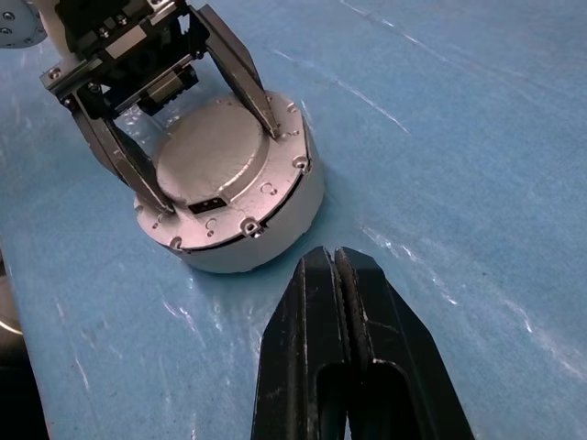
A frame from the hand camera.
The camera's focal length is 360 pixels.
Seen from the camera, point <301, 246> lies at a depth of 18 cm.
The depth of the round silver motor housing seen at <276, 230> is 16 cm.
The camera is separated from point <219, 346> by 17 cm.
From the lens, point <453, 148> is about 18 cm away.
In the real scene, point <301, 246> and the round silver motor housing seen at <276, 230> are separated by 3 cm, point to point.
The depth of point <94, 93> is 17 cm.
